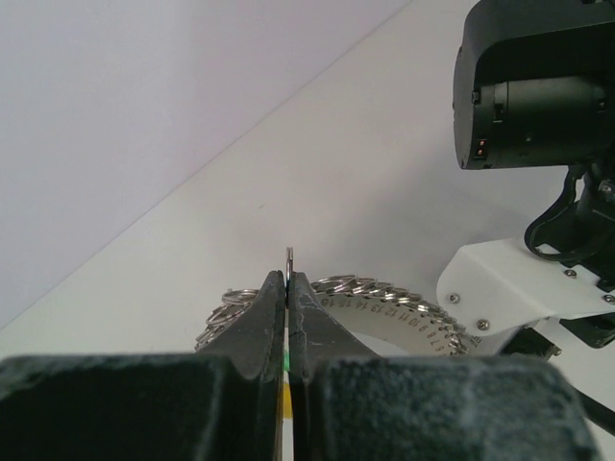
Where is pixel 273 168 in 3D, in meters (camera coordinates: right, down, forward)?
(-0.049, -0.088, 0.590)

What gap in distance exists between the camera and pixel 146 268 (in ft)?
1.85

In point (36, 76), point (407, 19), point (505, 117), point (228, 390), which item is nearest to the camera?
point (228, 390)

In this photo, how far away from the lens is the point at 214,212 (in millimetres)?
582

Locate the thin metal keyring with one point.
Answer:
(290, 257)

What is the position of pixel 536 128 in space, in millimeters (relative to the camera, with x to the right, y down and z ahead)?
(87, -39, 160)

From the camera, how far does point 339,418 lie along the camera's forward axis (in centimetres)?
3.1

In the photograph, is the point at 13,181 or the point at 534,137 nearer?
the point at 534,137

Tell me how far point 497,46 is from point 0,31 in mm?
539

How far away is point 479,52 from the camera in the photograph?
0.15m

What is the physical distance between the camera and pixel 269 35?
2.039 feet

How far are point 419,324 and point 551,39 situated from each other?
0.375 feet

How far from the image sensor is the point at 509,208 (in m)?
0.40

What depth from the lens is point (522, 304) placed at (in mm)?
193

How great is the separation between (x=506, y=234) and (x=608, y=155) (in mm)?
210

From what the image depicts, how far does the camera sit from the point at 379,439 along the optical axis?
0.03 m

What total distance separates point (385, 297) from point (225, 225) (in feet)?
1.37

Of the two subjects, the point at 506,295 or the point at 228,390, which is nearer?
the point at 228,390
